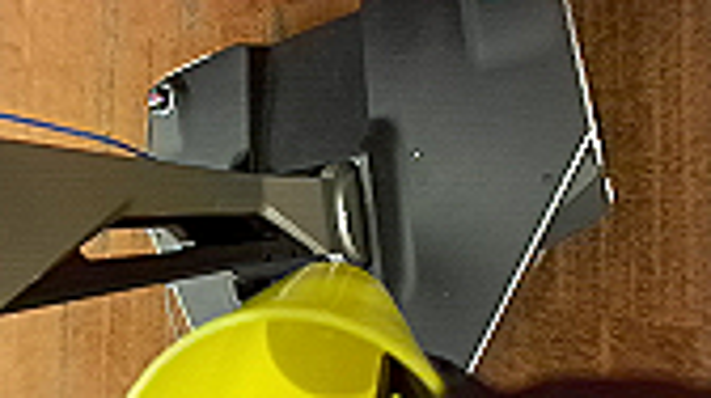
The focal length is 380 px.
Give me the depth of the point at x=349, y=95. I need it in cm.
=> 52.3 centimetres
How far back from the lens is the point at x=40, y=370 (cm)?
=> 126.4 centimetres
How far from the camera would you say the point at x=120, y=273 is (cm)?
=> 20.4 centimetres
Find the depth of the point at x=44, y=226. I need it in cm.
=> 16.9 centimetres
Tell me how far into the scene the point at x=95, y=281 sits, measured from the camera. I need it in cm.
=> 19.1 centimetres
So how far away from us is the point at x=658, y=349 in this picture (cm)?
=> 57.5 centimetres
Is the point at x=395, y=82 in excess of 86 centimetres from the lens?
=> nope
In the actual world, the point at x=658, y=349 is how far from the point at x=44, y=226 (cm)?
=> 75.2 centimetres
